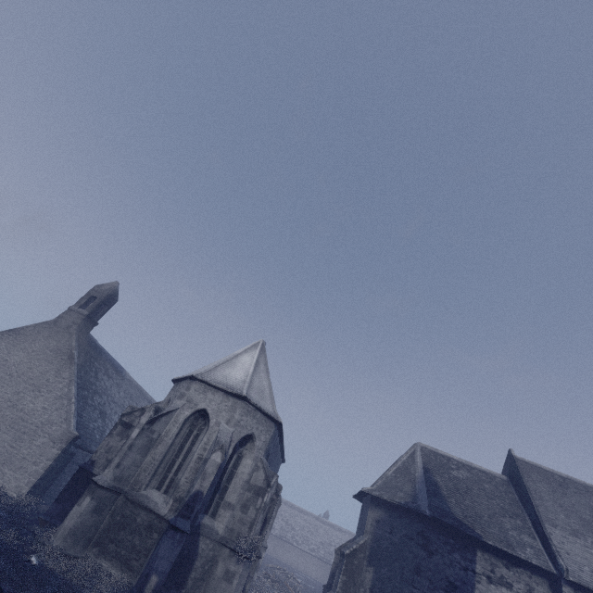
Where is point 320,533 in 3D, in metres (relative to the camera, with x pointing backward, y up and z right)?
(-58.62, -46.81, 4.67)

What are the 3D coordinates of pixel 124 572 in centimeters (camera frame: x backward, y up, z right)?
(-1057, -983, -613)

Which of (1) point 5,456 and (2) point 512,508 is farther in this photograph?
(2) point 512,508

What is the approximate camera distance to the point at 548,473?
1967 centimetres

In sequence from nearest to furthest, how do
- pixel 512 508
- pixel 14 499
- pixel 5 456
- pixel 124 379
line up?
pixel 14 499 → pixel 5 456 → pixel 512 508 → pixel 124 379

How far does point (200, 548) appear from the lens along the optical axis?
38.5ft

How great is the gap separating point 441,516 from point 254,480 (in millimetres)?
10069

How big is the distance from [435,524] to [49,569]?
651 inches

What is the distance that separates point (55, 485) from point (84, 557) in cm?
808

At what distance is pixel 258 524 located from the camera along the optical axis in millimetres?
12672

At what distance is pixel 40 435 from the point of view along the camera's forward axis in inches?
631

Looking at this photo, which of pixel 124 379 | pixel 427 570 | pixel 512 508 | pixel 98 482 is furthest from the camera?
pixel 124 379

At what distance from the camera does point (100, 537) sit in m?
11.0

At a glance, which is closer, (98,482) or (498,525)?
(98,482)

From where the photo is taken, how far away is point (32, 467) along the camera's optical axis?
15.0m

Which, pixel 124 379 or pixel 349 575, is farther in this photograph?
pixel 124 379

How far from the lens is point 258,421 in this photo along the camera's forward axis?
14852mm

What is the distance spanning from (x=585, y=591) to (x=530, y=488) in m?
5.02

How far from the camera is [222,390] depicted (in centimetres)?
1460

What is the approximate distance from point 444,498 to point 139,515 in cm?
1569

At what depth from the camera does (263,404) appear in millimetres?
15547

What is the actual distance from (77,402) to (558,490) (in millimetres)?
30186

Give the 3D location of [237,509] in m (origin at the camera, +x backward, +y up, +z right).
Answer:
(-13.20, -9.47, -2.62)
